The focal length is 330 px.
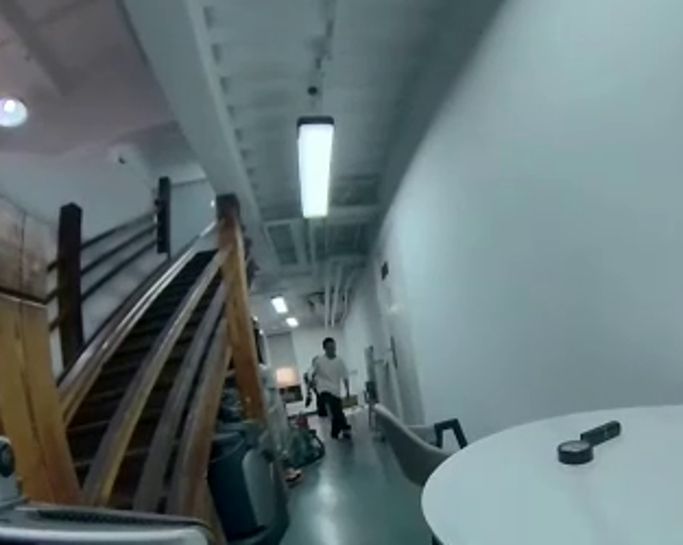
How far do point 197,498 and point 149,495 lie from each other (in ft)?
1.777

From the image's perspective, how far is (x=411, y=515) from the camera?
5.291ft

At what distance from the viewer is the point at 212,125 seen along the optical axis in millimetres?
2189

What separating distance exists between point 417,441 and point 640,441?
65.8cm

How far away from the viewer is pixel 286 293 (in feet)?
14.724

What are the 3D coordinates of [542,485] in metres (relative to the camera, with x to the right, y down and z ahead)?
(0.237, 0.248, 0.290)

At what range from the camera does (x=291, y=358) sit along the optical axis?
4268 mm

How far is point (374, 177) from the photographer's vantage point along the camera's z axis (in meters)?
3.395

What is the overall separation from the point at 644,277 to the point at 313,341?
404.1cm

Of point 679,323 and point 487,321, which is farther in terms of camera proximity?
point 487,321

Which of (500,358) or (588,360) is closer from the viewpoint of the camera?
(588,360)

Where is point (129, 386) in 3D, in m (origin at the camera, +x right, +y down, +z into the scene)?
(-0.685, 0.309, 0.977)

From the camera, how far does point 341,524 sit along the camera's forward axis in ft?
5.659

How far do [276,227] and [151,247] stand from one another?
6.928 feet

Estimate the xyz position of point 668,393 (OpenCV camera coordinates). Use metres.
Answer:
(0.717, 0.218, 0.470)

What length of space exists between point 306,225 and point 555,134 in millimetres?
3136

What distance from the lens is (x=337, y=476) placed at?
2.687 m

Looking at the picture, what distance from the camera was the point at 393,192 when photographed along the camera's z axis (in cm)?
291.6

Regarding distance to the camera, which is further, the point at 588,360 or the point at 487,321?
the point at 487,321

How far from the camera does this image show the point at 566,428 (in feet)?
1.531

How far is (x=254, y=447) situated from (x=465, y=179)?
6.139ft

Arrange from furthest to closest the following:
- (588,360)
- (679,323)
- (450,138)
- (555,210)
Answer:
(450,138), (555,210), (588,360), (679,323)

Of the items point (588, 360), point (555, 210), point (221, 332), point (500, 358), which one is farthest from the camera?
point (221, 332)
